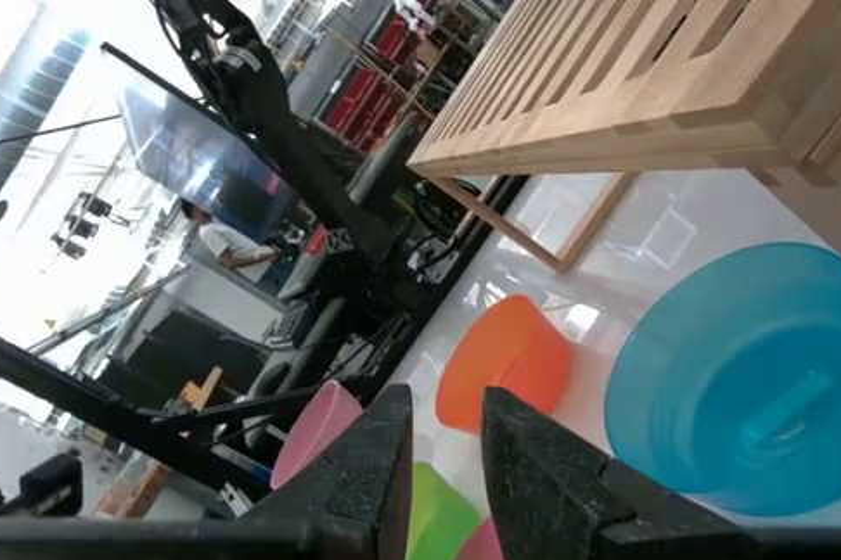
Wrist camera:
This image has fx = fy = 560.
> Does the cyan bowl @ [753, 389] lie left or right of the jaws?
Right
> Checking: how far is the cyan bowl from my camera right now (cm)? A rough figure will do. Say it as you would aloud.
Twenty-seven centimetres
